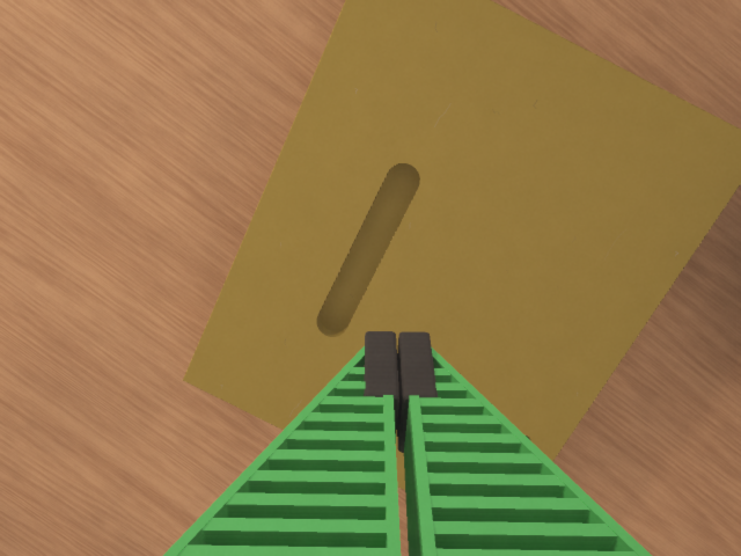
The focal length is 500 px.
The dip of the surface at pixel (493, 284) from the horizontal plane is 0°.
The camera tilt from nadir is 14°.
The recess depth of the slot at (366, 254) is 0.008 metres.
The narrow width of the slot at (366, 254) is 0.015 metres.
